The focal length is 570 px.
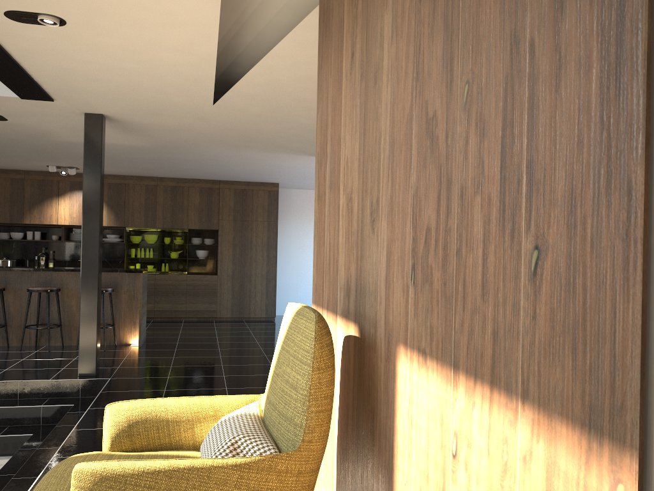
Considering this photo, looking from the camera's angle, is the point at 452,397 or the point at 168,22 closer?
the point at 452,397

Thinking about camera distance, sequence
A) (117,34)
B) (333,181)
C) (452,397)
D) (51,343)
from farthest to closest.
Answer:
1. (51,343)
2. (117,34)
3. (333,181)
4. (452,397)

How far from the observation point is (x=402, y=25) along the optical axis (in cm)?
177

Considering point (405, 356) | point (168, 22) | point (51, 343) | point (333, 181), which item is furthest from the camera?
point (51, 343)

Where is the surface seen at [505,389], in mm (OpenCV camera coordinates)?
(355, 271, 1125)

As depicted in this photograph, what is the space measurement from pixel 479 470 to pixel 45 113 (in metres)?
5.98

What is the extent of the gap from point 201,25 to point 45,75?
72.3 inches

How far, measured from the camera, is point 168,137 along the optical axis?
693 centimetres

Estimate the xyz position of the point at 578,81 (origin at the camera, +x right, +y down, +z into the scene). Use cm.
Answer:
(41, -28, 93)

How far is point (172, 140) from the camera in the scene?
712 cm

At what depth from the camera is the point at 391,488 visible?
176 cm

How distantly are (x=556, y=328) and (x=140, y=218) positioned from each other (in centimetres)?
1039

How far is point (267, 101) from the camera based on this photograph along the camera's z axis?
17.1ft

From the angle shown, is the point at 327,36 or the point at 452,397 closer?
the point at 452,397

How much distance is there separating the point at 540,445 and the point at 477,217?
493 millimetres

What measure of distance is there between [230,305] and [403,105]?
31.3 ft

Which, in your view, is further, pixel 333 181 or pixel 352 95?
pixel 333 181

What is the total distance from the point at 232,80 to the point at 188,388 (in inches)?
120

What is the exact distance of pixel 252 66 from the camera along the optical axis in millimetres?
5198

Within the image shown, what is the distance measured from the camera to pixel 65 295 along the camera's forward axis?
7.61m

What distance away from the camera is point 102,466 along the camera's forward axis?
1638 mm

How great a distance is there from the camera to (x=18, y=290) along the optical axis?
749 centimetres

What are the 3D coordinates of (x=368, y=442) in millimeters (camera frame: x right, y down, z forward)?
(147, 672, 2019)
